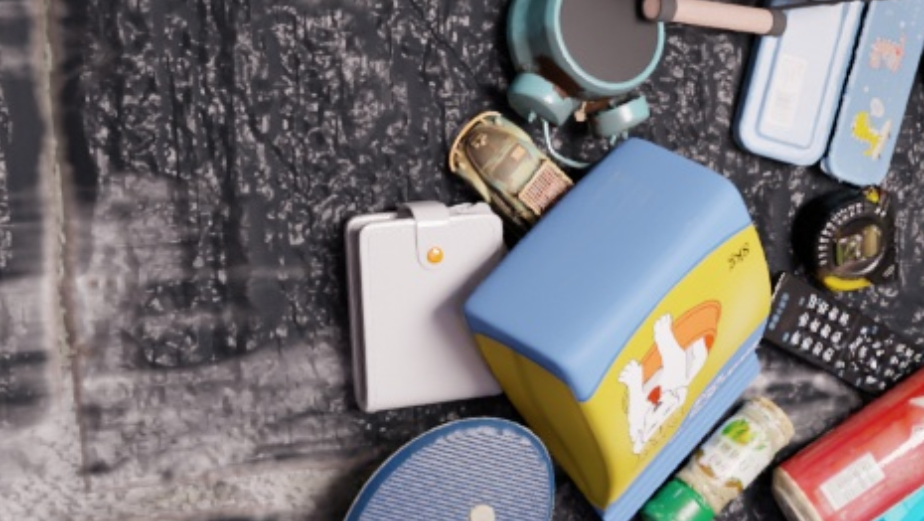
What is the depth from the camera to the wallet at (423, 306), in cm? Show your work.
Edges: (421, 201), (421, 406)
True size across the view ≈ 12.0 cm
Apparent size = 406 - 201 = 205 px
Focal length ≈ 1820 px
Distance = focal length · true size / apparent size = 1820 · 12.0 / 205 = 106.5 cm
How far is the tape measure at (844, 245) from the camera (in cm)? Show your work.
Edges: (791, 241), (896, 241)
True size across the view ≈ 6.8 cm
Apparent size = 896 - 791 = 105 px
Distance = focal length · true size / apparent size = 1820 · 6.8 / 105 = 117.9 cm
